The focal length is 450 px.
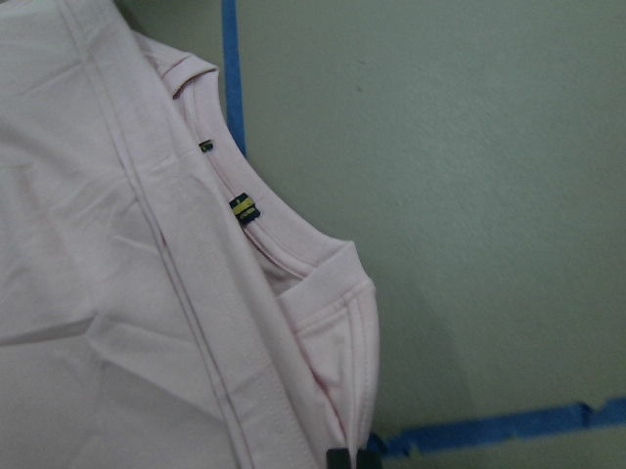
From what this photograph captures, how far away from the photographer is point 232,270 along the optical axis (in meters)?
0.204

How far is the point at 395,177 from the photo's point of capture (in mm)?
232

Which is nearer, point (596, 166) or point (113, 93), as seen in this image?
point (596, 166)

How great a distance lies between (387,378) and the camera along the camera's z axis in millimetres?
190

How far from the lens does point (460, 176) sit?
227 mm

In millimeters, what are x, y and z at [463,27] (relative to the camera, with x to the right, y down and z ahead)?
(89, -123, 269)

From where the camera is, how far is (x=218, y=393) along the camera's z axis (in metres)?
0.189

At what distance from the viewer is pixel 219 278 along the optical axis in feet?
0.674

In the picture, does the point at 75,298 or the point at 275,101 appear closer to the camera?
the point at 75,298

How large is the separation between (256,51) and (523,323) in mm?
219

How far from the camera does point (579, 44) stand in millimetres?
251

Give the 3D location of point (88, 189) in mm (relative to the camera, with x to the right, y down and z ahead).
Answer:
(-124, -24, 248)

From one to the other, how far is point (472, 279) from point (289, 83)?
0.509ft

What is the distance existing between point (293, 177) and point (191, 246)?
0.065 metres

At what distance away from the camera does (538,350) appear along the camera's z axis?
18.6 centimetres

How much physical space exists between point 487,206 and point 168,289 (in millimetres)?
158

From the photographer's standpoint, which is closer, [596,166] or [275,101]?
[596,166]

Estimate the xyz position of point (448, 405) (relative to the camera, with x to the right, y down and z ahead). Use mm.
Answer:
(54, 70, 182)

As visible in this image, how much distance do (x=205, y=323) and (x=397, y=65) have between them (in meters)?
0.180

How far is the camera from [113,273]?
22.8 cm

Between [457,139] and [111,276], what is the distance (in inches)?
7.49

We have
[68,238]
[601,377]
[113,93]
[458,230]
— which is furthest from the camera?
[113,93]

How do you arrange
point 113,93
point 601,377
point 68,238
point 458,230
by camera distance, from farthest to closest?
point 113,93 > point 68,238 > point 458,230 > point 601,377
